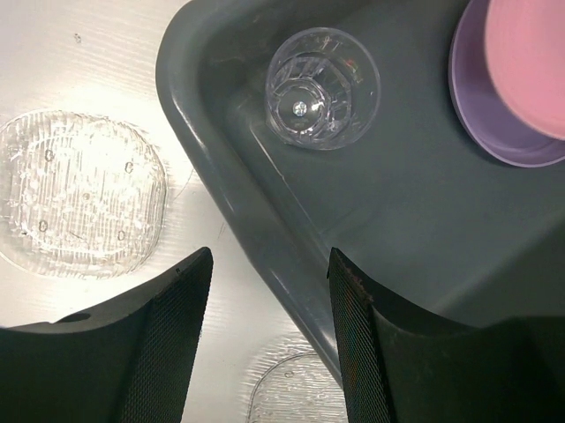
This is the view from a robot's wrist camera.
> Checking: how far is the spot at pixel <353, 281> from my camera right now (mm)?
104 millimetres, roughly.
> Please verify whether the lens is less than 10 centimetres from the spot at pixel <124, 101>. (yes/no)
No.
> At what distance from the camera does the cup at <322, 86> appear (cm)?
Maybe 32 centimetres.
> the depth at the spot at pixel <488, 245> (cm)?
Looks like 38 centimetres.
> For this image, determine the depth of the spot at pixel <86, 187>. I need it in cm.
Maybe 30 centimetres.
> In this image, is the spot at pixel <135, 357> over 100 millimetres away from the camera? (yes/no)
No.
